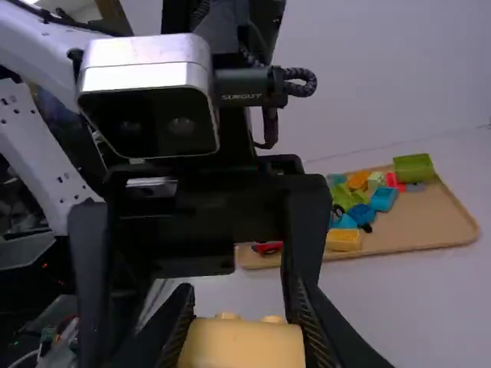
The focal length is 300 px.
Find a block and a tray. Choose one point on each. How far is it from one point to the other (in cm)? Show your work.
Block: at (340, 239), depth ≈ 47.8 cm
Tray: at (428, 218), depth ≈ 48.8 cm
Offset in the image plane ≈ 15.2 cm
Depth offset = 48.8 − 47.8 = 1.0 cm
Straight-line distance = √(offset in the image plane² + depth offset²) = √(15.2² + 1.0²) = 15.2 cm
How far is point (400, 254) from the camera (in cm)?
44.5
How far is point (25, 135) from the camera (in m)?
0.35
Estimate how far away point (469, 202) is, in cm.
49.7
